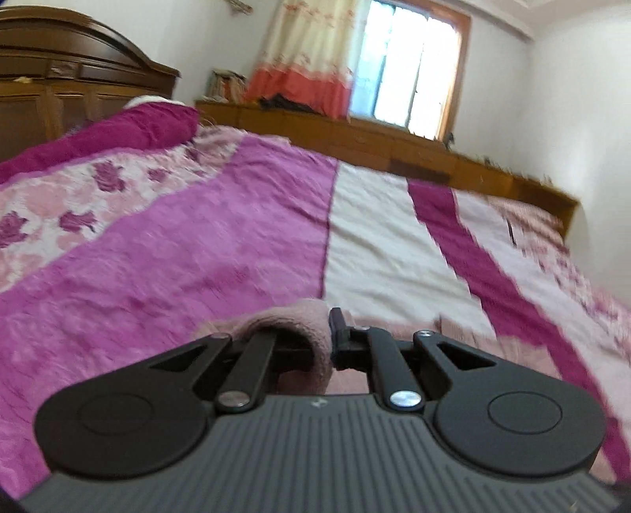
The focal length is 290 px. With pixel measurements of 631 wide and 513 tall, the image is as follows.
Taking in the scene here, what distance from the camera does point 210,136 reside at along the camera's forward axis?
1236mm

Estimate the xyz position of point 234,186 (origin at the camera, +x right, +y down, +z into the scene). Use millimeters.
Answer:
(-268, -177, 891)

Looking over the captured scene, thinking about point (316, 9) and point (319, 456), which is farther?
point (316, 9)

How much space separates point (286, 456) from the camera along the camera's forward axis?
0.140 feet

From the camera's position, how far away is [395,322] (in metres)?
0.396

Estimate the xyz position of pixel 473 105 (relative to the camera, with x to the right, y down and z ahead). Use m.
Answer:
(1.627, -1.442, 2.559)

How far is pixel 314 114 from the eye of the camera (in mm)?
2370

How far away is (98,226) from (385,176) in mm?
1074

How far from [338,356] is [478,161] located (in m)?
2.816

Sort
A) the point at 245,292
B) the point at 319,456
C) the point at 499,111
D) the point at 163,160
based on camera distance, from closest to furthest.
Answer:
the point at 319,456 < the point at 245,292 < the point at 163,160 < the point at 499,111

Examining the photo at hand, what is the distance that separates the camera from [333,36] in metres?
2.260

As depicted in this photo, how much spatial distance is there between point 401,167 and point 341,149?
0.551 m

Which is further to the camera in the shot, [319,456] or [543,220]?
[543,220]

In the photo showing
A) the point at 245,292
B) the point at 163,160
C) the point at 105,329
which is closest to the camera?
the point at 105,329

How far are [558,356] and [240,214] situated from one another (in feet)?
2.391

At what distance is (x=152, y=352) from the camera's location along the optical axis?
24.8cm

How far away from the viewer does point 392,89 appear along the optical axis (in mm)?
2708

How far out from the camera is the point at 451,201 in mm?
1059

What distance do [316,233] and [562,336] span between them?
577 mm

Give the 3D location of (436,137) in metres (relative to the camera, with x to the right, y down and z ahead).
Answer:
(1.265, -1.127, 2.862)

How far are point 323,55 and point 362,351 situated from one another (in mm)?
2827

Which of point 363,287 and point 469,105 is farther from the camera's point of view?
point 469,105

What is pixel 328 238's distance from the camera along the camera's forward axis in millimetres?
647
